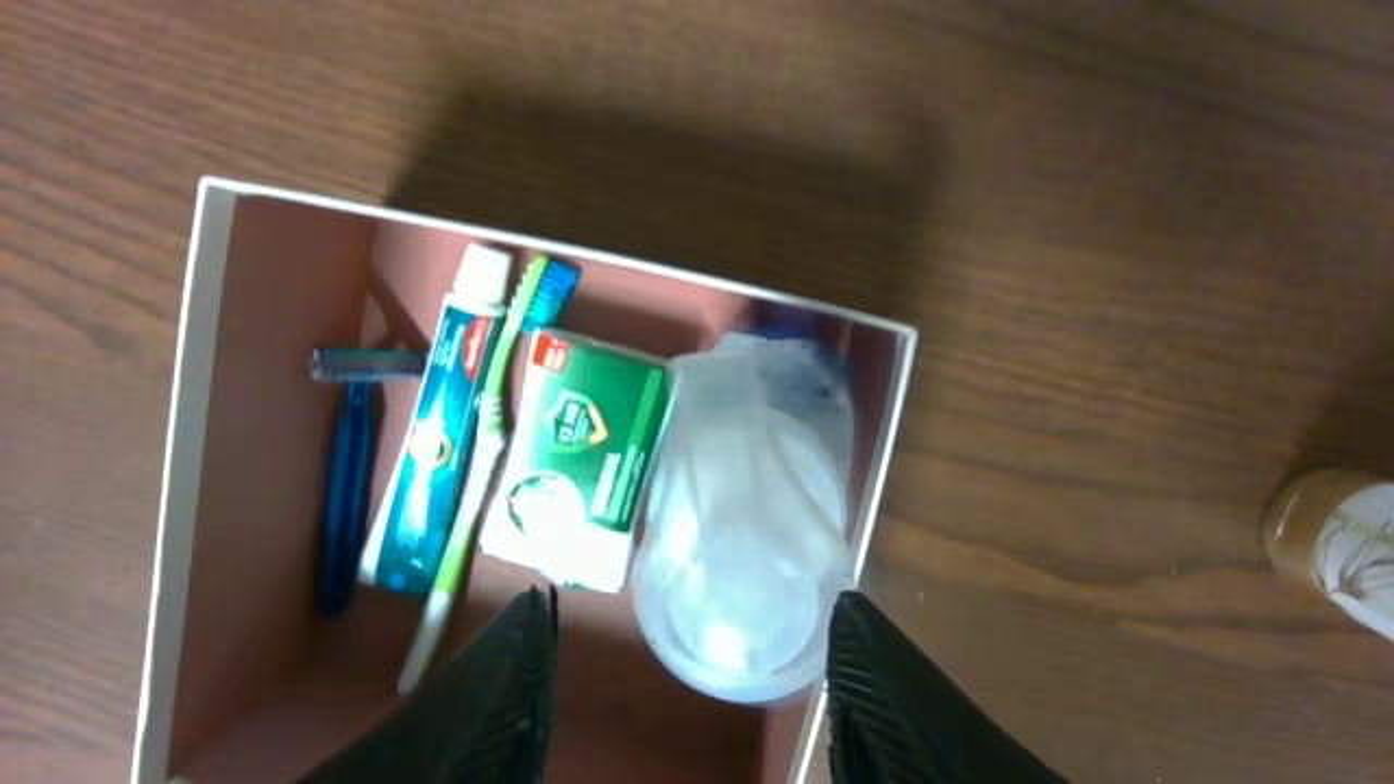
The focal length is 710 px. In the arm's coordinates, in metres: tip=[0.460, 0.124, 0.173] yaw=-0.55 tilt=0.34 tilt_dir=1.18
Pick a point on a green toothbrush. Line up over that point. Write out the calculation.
Green toothbrush: at (545, 290)
Spot straight below the gripper: (695, 604)
Gap right in the picture ≈ -0.065 m
Gap up in the picture ≈ 0.055 m
Picture right, in the arm's axes = (cos(yaw), sin(yaw)) = (cos(-0.55), sin(-0.55)) = (0.853, -0.523)
Picture up, in the arm's axes = (-sin(yaw), cos(yaw)) = (0.523, 0.853)
Move = gap right × picture right + gap up × picture up = -0.065 × (0.853, -0.523) + 0.055 × (0.523, 0.853) = (-0.027, 0.081) m
Target = tip + move = (0.460, 0.124) + (-0.027, 0.081) = (0.433, 0.205) m
Distance to move = √((-0.027)² + 0.081²) = 0.085 m
Lined up already (within 0.02 m)? 0.085 ≥ 0.02, so no
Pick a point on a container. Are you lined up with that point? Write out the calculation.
Container: at (321, 271)
Spot straight below the gripper: (695, 604)
Gap right in the picture ≈ -0.137 m
Gap up in the picture ≈ 0.061 m
Picture right, in the arm's axes = (cos(yaw), sin(yaw)) = (cos(-0.55), sin(-0.55)) = (0.853, -0.523)
Picture up, in the arm's axes = (-sin(yaw), cos(yaw)) = (0.523, 0.853)
Move = gap right × picture right + gap up × picture up = -0.137 × (0.853, -0.523) + 0.061 × (0.523, 0.853) = (-0.085, 0.124) m
Target = tip + move = (0.460, 0.124) + (-0.085, 0.124) = (0.375, 0.248) m
Distance to move = √((-0.085)² + 0.124²) = 0.150 m
Lined up (within 0.02 m)? 0.150 ≥ 0.02, so no
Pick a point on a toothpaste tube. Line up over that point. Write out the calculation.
Toothpaste tube: at (414, 519)
Spot straight below the gripper: (695, 604)
Gap right in the picture ≈ -0.117 m
Gap up in the picture ≈ -0.032 m, ignoring height (the point only appears above the landing spot because of the viewpoint)
Picture right, in the arm's axes = (cos(yaw), sin(yaw)) = (cos(-0.55), sin(-0.55)) = (0.853, -0.523)
Picture up, in the arm's axes = (-sin(yaw), cos(yaw)) = (0.523, 0.853)
Move = gap right × picture right + gap up × picture up = -0.117 × (0.853, -0.523) + (-0.032) × (0.523, 0.853) = (-0.117, 0.034) m
Target = tip + move = (0.460, 0.124) + (-0.117, 0.034) = (0.343, 0.158) m
Distance to move = √((-0.117)² + 0.034²) = 0.122 m
Lined up already (within 0.02 m)? 0.122 ≥ 0.02, so no
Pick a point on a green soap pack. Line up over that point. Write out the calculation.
Green soap pack: at (593, 406)
Spot straight below the gripper: (695, 604)
Gap right in the picture ≈ -0.043 m
Gap up in the picture ≈ 0.015 m
Picture right, in the arm's axes = (cos(yaw), sin(yaw)) = (cos(-0.55), sin(-0.55)) = (0.853, -0.523)
Picture up, in the arm's axes = (-sin(yaw), cos(yaw)) = (0.523, 0.853)
Move = gap right × picture right + gap up × picture up = -0.043 × (0.853, -0.523) + 0.015 × (0.523, 0.853) = (-0.029, 0.035) m
Target = tip + move = (0.460, 0.124) + (-0.029, 0.035) = (0.431, 0.159) m
Distance to move = √((-0.029)² + 0.035²) = 0.045 m
Lined up already (within 0.02 m)? 0.045 ≥ 0.02, so no
